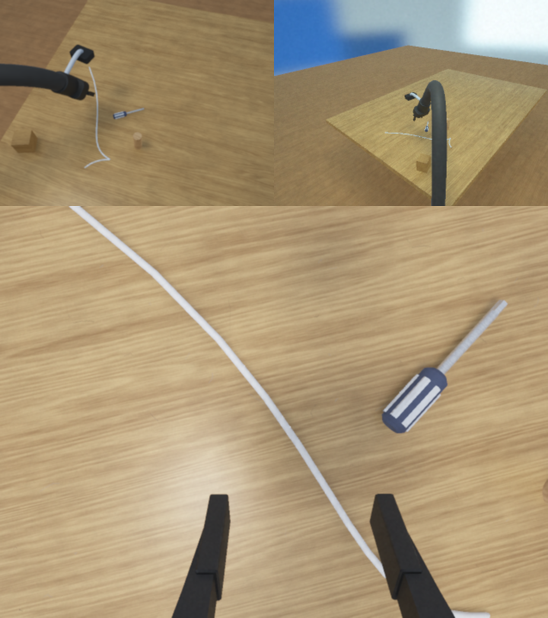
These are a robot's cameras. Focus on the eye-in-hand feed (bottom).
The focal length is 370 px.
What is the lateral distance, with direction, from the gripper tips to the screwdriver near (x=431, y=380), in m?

right: 0.095 m

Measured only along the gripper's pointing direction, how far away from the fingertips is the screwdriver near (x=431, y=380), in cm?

12.6 cm

